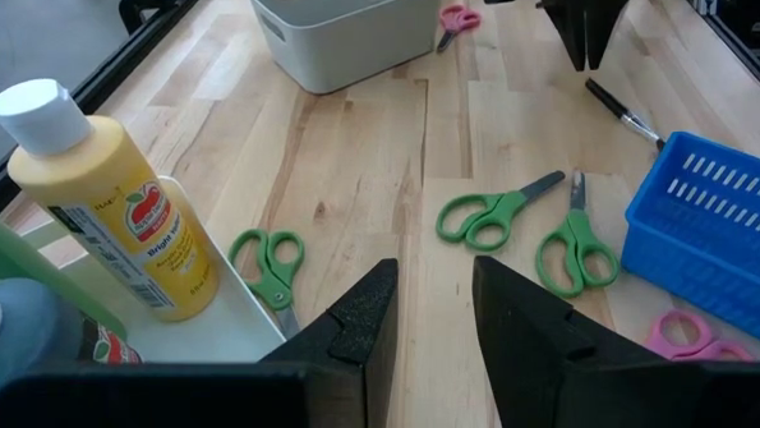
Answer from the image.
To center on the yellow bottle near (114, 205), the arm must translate left.
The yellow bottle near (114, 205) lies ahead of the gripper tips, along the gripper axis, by 8.6 cm.
